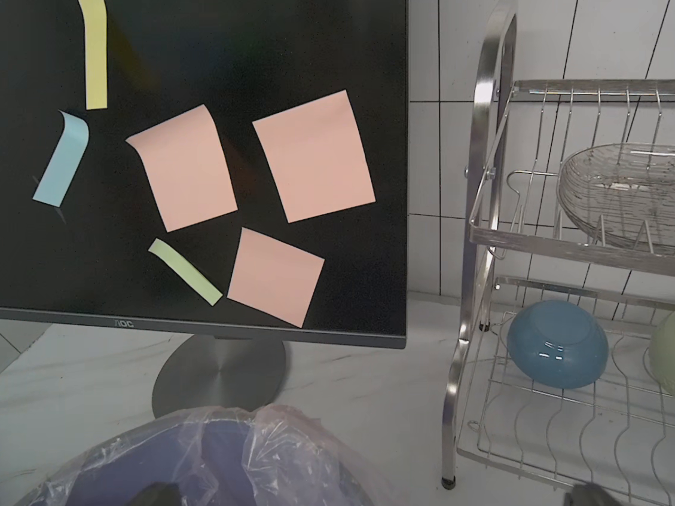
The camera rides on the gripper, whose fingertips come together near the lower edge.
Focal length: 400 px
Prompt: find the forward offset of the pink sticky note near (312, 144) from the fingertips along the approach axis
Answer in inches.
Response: About 10.0 inches, forward only.

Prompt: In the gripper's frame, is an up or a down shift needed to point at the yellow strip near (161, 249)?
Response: Shift down.

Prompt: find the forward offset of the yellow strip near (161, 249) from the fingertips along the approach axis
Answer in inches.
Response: About 11.2 inches, forward only.

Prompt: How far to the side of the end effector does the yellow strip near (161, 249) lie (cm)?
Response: 20.5 centimeters to the left or so.

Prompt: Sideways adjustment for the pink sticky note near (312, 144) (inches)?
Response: My estimate is 2.0 inches to the left.

